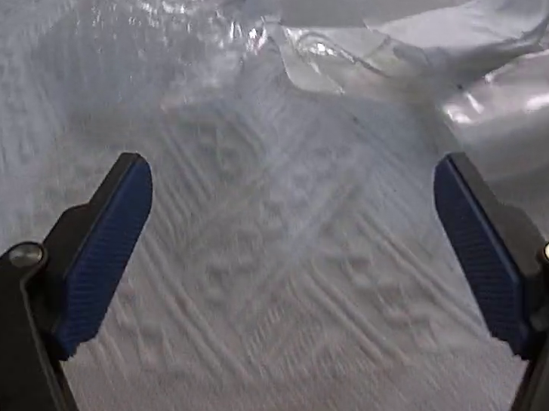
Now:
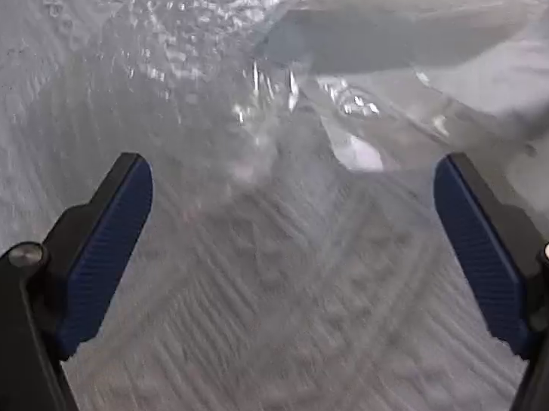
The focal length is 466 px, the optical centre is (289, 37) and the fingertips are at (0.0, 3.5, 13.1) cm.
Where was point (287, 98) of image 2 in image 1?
[257, 41]
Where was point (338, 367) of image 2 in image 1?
[275, 246]
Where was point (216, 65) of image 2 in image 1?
[199, 5]
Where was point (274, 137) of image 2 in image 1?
[241, 66]
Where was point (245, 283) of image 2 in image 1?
[204, 172]
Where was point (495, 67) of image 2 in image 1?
[438, 26]
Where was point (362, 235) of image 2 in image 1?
[307, 145]
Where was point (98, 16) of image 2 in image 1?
out of view
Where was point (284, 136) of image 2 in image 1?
[249, 67]
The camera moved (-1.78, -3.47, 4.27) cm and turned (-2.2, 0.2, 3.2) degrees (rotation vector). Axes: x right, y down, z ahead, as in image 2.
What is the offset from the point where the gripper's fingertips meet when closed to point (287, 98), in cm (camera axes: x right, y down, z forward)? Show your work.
Same point in image 1: (257, 41)
Lens distortion: small
Corrected for the turn = (257, 41) rotated by (2.2, -0.2, -3.2) degrees = (255, 25)
Parallax in y = 25 − 98 = -73 px
Pixels from centre = 25 − 37 = -12 px
Depth = (focal length × move down − pixels from centre × move ahead) ÷ parallax = (466 × (-3.47) − (-12) × 4.27) ÷ (-73) = (-1617.02 − (-51.24)) ÷ (-73) = -1565.78 ÷ (-73) = 21.4 cm
Right of the camera = (x − centre x) × depth ÷ focal length = (287 − 289) × 21.4 ÷ 466 = -0.1 cm
Down from the camera = (y − centre y) × depth ÷ focal length = (98 − 37) × 21.4 ÷ 466 = 2.8 cm
Offset = (right, down, depth) − fingertips = (-0.1, 2.8, 21.4) − (0.0, 3.5, 13.1) = (-0.1, -0.7, 8.3) cm
Is that point where the fingertips would close? no
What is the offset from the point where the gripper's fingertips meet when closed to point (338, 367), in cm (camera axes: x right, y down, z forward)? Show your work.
Same point in image 1: (275, 246)
Lens distortion: too large to triangulate
Depth ≈ 12.1 cm
Right of the camera ≈ 1.6 cm
Down from the camera ≈ 10.6 cm
Offset = (right, down, depth) − fingertips = (1.6, 10.6, 12.1) − (0.0, 3.5, 13.1) = (1.6, 7.1, -1.0) cm
Is that point where the fingertips would close? no
